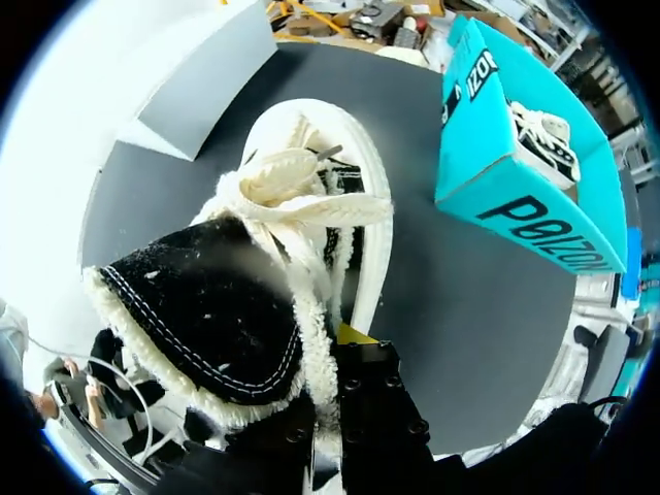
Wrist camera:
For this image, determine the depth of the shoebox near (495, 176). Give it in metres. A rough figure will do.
0.14 m

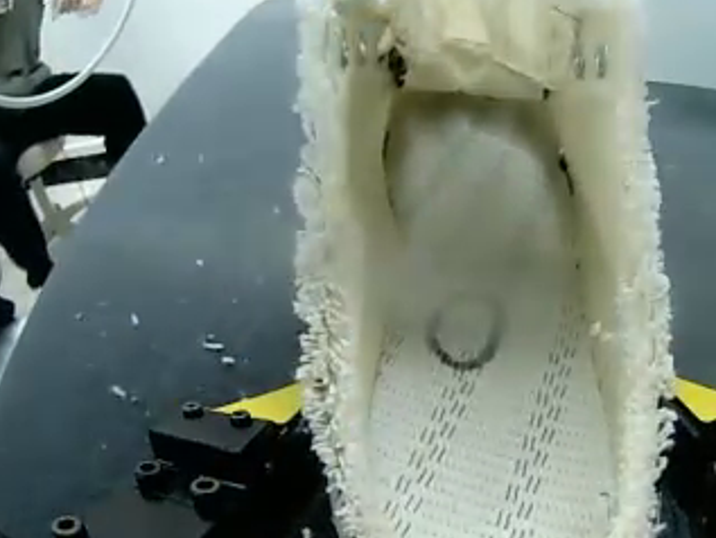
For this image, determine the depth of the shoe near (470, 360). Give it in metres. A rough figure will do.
0.13 m

